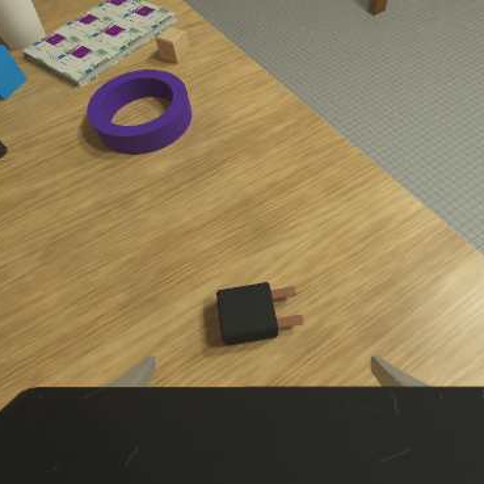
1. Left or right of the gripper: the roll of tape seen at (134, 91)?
Left.
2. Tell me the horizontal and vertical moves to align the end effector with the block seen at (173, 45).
Left 3.6in and up 9.9in.
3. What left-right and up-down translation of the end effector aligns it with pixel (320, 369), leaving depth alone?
Right 1.7in and down 1.5in.
